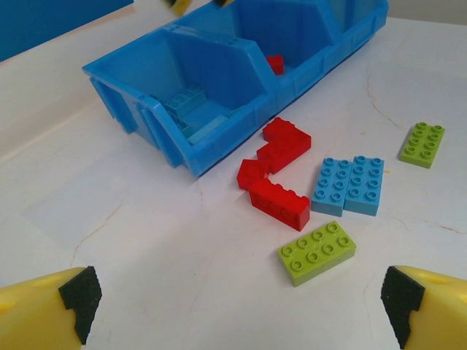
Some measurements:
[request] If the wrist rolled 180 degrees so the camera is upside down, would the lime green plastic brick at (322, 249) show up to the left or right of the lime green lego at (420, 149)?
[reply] right
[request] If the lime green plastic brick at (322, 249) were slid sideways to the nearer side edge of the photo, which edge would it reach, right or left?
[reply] right
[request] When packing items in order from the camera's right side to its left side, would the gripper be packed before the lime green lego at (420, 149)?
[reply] no
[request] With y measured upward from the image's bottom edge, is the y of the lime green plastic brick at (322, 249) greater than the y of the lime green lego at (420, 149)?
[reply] no
